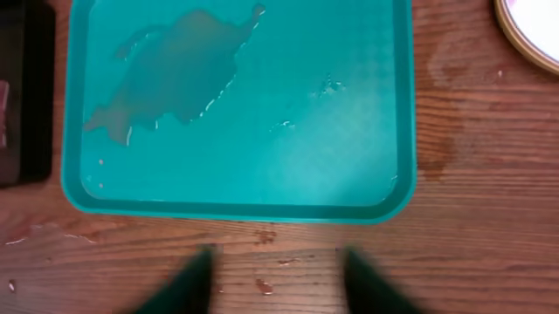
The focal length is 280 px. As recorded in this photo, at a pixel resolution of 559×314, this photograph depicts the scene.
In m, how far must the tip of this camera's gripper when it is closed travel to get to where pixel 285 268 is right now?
0.22

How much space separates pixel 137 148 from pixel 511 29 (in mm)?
407

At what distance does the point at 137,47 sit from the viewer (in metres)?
0.36

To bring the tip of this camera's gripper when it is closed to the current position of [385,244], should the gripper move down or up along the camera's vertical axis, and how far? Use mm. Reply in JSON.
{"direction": "down", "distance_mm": 53}

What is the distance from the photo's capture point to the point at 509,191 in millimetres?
258

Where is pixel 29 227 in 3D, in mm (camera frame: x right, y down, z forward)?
(-332, 96, 377)

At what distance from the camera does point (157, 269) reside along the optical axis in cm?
33.1

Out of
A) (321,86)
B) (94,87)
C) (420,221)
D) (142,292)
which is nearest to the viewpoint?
(420,221)

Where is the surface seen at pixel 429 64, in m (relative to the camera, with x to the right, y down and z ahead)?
(0.152, -0.091, 0.281)

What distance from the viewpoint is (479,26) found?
0.899ft

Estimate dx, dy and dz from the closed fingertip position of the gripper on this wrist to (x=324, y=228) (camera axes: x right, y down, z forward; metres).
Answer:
(0.049, 0.040, 0.197)

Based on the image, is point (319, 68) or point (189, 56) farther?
point (189, 56)

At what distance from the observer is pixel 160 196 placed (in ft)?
1.10

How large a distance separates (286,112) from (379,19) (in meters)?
0.14

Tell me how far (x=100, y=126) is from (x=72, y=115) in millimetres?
39

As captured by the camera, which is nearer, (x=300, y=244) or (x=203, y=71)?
(x=300, y=244)

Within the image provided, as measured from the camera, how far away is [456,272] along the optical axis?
26.2 cm

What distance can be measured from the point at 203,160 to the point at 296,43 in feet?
0.55

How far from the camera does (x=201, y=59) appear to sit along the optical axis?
0.34m

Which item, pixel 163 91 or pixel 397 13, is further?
pixel 163 91

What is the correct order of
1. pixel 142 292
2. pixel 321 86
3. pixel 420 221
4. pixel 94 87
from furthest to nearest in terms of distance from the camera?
pixel 94 87 → pixel 142 292 → pixel 321 86 → pixel 420 221

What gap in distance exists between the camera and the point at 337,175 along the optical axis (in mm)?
291

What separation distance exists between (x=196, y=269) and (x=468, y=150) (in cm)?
28.1

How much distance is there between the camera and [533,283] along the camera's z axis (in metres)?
0.25

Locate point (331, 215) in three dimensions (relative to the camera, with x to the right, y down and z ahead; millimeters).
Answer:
(54, 58, 280)

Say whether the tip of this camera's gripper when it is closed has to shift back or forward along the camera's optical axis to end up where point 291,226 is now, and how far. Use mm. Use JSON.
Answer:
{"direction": "forward", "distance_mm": 205}

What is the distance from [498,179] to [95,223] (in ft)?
1.47
